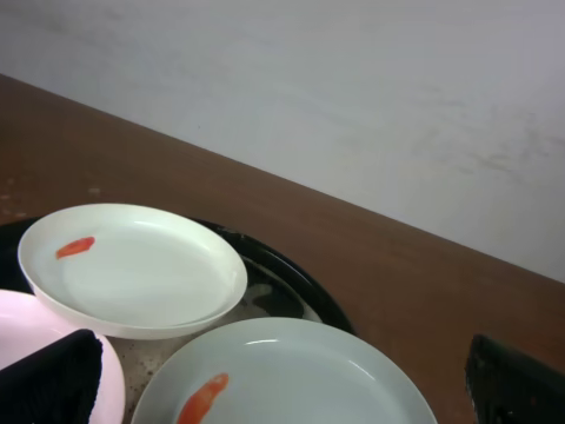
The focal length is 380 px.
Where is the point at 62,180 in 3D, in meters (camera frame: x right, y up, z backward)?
(-0.275, 0.039, -0.476)

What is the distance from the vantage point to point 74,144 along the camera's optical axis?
22.34 inches

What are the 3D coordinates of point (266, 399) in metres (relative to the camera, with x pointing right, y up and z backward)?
(-0.012, -0.137, -0.278)

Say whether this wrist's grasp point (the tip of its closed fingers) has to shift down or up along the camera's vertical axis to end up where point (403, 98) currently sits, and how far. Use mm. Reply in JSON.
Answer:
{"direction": "up", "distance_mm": 198}

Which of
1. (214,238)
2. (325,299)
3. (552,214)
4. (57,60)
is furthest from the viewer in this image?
(57,60)

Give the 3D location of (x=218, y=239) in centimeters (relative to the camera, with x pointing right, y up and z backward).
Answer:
(-6.8, -2.9, -40.5)

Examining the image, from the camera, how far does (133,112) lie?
693mm

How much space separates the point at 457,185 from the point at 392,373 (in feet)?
1.206

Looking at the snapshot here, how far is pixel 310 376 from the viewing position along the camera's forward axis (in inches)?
12.06

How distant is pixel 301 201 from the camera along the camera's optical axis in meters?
0.593

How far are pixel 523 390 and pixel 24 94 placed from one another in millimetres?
843

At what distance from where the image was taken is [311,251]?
478mm

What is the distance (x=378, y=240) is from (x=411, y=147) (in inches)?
5.92

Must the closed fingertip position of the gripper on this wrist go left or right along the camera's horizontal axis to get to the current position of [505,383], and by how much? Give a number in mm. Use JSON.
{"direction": "right", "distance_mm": 47}

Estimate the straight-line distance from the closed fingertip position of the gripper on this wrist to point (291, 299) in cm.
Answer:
29.0

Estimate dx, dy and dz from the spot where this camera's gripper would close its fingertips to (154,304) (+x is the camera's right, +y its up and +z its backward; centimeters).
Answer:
(-10.8, -4.4, -22.8)

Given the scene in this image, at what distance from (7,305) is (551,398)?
0.315m

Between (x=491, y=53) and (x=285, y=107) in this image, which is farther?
(x=285, y=107)

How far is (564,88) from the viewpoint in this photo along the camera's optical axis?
0.488 m

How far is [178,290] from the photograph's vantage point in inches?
13.56

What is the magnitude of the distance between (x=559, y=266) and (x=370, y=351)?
43.7 cm

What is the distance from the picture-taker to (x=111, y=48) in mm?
660

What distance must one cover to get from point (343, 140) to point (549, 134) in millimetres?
279

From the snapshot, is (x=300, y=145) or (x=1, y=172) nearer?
(x=1, y=172)

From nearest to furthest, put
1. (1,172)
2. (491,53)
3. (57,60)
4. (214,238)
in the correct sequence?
(214,238) → (1,172) → (491,53) → (57,60)

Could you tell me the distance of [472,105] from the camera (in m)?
0.527

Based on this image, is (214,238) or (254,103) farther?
(254,103)
